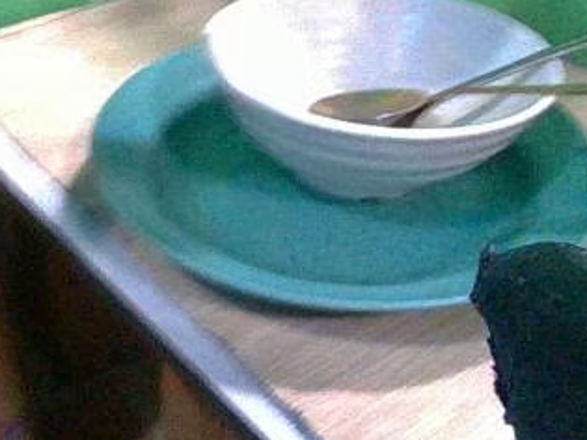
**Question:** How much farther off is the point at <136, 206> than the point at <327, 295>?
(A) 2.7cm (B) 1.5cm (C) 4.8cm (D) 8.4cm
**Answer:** (C) 4.8cm

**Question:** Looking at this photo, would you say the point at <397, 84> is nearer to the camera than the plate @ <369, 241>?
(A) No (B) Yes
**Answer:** (A) No

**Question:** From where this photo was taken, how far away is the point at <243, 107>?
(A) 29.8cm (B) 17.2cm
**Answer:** (A) 29.8cm

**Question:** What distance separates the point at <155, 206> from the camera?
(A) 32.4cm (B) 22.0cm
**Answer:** (A) 32.4cm

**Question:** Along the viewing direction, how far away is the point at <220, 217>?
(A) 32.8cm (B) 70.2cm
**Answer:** (A) 32.8cm

